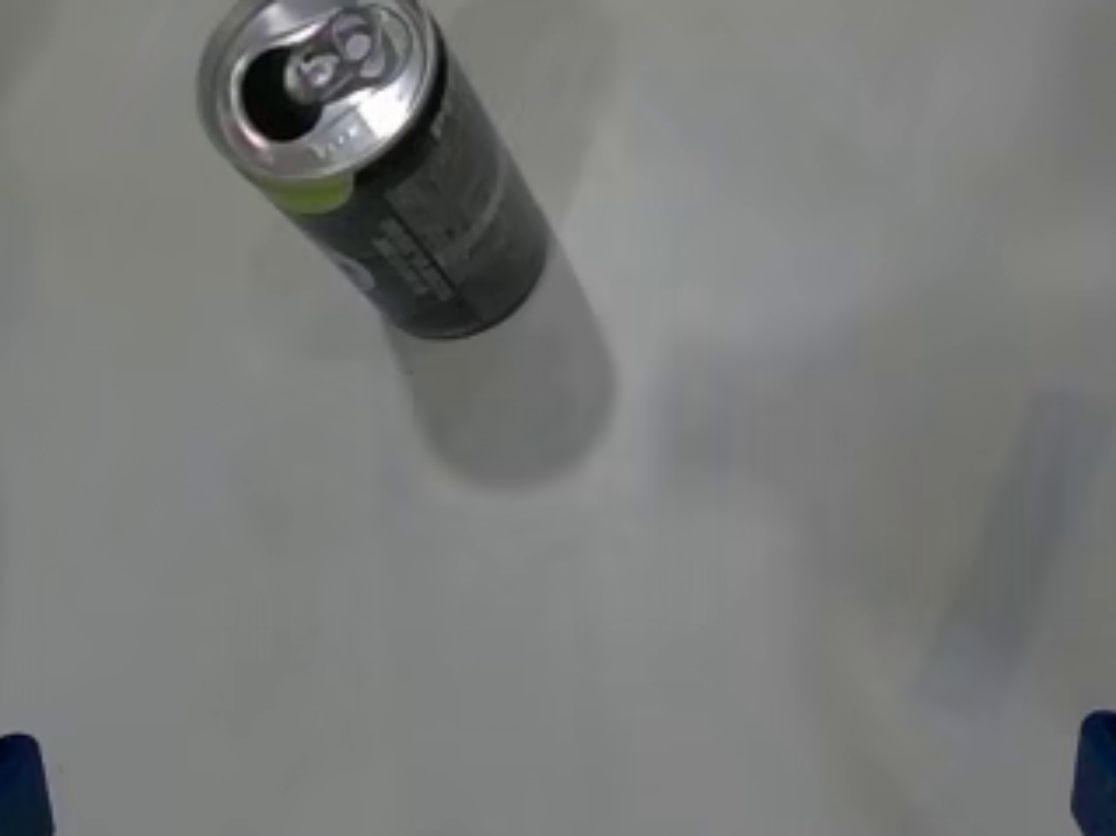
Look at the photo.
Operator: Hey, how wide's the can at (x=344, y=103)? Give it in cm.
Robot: 4.8 centimeters wide.
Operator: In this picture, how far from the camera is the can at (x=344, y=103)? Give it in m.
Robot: Its depth is about 0.281 meters.
